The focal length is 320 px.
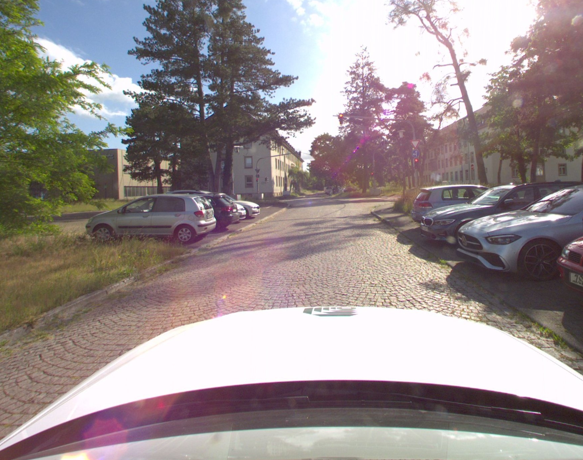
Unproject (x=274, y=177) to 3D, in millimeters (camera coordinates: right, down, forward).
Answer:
(-3037, -9924, 60880)

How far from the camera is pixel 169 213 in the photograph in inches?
407

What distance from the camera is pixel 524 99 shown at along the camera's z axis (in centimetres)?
1036

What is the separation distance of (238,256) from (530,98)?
1127 cm

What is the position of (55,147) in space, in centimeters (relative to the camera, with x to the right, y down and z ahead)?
(-679, -242, 998)

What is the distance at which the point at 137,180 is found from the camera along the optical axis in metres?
52.5

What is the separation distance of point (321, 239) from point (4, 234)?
968cm

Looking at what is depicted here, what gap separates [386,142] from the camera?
43.2 meters

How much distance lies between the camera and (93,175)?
10.9 meters

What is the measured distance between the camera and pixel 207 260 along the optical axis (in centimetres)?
795

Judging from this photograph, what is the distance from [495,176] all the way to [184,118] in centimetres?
5219

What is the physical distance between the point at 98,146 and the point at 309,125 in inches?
888

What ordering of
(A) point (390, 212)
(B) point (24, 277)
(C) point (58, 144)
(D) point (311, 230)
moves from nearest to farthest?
(B) point (24, 277) → (C) point (58, 144) → (D) point (311, 230) → (A) point (390, 212)

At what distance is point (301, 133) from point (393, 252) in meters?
25.7

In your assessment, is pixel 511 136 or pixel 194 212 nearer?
pixel 194 212

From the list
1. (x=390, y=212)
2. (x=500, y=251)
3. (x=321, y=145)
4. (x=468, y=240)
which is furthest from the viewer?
(x=321, y=145)

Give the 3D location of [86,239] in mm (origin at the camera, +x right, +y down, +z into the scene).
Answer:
(-5567, 201, 9691)

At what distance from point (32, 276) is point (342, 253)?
611 centimetres

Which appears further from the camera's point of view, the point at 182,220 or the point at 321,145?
the point at 321,145

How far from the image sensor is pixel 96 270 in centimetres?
691

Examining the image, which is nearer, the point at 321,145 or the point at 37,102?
the point at 37,102

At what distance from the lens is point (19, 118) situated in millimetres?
9381

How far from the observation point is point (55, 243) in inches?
365
